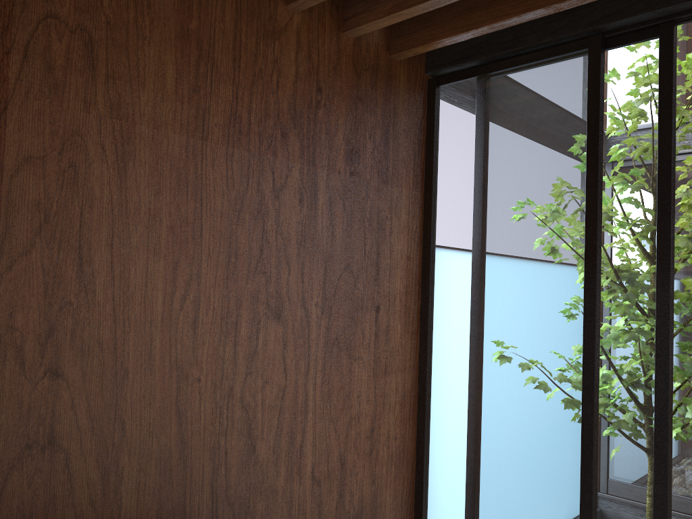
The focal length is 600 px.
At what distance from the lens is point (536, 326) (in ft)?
7.47

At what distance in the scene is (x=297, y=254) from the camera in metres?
2.11

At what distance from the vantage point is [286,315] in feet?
6.80

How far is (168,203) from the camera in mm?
1748

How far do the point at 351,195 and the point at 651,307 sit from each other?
114 centimetres

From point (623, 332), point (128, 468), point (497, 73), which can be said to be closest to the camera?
point (128, 468)

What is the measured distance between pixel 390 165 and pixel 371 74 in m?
0.37

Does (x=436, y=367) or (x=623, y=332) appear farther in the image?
(x=436, y=367)

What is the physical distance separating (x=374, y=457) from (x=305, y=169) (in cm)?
118

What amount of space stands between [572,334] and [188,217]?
4.60 ft

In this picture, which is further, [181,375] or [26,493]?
[181,375]

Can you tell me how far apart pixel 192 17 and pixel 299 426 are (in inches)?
54.5

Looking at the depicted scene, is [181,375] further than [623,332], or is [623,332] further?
[623,332]

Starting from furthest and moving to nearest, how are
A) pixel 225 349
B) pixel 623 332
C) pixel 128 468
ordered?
pixel 623 332
pixel 225 349
pixel 128 468

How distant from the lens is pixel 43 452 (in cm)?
149

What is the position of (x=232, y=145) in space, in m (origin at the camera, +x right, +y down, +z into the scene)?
(-0.39, -0.37, 1.91)

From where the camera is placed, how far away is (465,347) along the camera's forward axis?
8.15ft

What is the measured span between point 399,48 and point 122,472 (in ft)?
6.07

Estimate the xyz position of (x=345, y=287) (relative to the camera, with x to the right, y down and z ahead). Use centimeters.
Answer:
(-4, 9, 229)

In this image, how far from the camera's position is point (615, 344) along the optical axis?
2.12m

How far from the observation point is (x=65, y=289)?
60.4 inches

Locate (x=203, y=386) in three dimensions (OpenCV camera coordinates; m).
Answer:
(-0.47, 0.38, 1.83)

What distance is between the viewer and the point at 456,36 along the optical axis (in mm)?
2278
